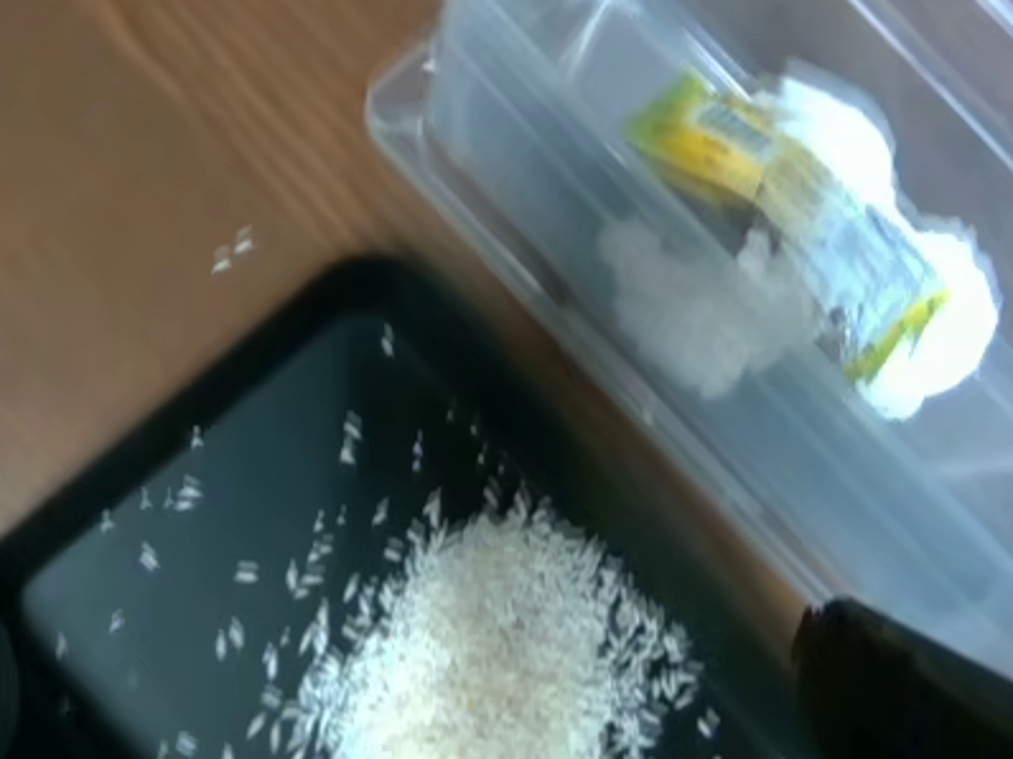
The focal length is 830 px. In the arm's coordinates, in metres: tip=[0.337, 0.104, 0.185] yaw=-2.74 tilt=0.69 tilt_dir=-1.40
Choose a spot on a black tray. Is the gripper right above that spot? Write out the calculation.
Black tray: at (375, 350)
Going straight down, the gripper lands at: (287, 574)
Gap right in the image ≈ 0.028 m
Gap up in the image ≈ 0.079 m
Image right, in the arm's axes = (cos(yaw), sin(yaw)) = (cos(-2.74), sin(-2.74)) = (-0.920, -0.391)
Image up, in the arm's axes = (-sin(yaw), cos(yaw)) = (0.391, -0.920)
Move = gap right × image right + gap up × image up = 0.028 × (-0.920, -0.391) + 0.079 × (0.391, -0.920) = (0.005, -0.084) m
Target = tip + move = (0.337, 0.104) + (0.005, -0.084) = (0.342, 0.020) m
Distance to move = √(0.005² + (-0.084)²) = 0.084 m
Lined up (within 0.02 m)? 0.084 ≥ 0.02, so no
